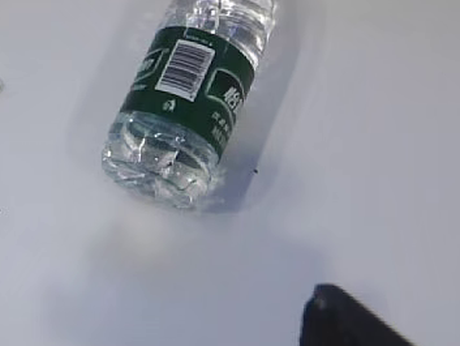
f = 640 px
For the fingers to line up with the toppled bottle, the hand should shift 4 centimetres to the right.
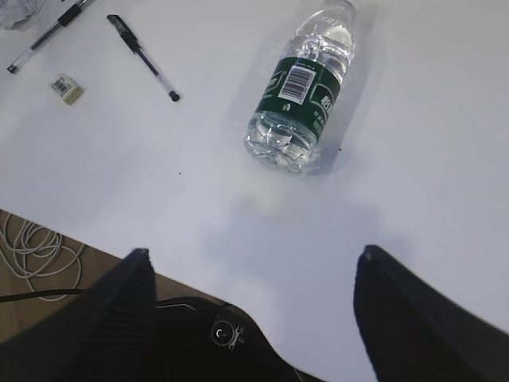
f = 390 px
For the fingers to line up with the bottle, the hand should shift 5 centimetres to the right.
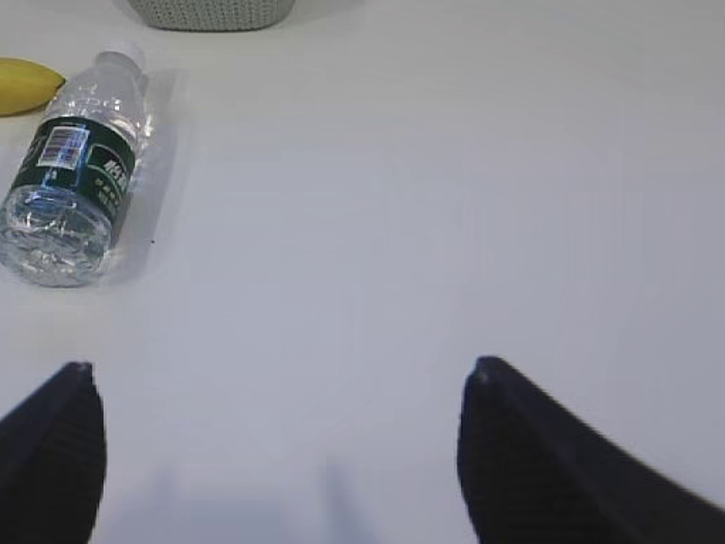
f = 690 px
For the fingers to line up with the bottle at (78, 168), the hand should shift 10 centimetres to the left.
